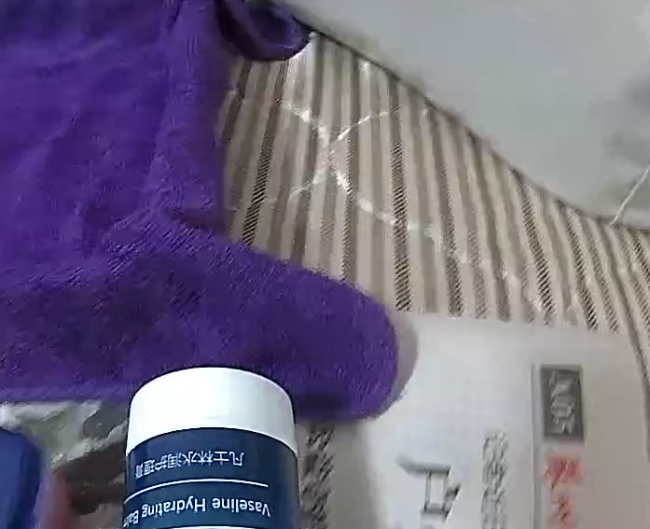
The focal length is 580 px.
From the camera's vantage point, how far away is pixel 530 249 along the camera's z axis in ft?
0.61

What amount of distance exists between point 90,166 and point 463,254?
128mm

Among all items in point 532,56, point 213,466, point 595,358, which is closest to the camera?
point 213,466

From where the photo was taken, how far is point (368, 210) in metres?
0.19

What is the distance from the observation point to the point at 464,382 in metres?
0.14

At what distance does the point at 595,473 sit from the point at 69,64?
25.6 centimetres

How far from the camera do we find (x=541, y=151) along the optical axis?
7.67 inches

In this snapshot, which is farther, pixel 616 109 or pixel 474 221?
pixel 474 221

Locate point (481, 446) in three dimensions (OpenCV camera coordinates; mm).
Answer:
(39, 41, 129)

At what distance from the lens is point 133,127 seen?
202 mm

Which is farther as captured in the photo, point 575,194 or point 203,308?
point 575,194

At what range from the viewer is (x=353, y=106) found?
229mm

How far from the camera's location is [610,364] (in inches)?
5.54

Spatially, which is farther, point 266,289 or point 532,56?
point 532,56

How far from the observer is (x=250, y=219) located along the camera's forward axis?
183 millimetres

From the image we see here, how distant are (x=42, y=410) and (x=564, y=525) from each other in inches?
5.31

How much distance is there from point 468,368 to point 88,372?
0.312 feet

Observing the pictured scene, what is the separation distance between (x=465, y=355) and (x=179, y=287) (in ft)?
0.24

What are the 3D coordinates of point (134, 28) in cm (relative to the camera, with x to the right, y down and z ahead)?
(-8.2, -11.5, 24.5)

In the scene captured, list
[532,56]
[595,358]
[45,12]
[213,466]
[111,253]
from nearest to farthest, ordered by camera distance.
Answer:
[213,466] < [111,253] < [595,358] < [532,56] < [45,12]

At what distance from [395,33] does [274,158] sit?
0.07 m

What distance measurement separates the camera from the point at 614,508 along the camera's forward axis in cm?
11.8

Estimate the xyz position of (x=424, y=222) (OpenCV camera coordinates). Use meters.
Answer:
(0.033, -0.015, 0.188)
